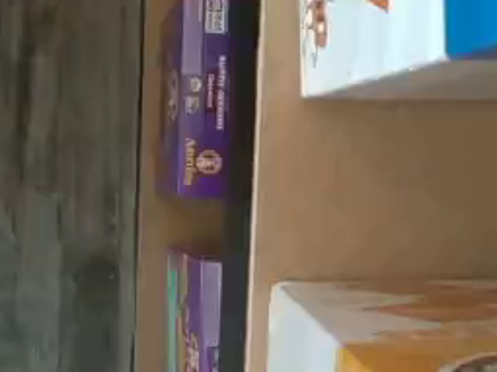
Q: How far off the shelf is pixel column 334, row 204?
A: 0.0 centimeters
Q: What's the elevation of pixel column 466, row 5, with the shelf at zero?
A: 14.4 centimeters
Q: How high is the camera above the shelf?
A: 32.2 centimeters
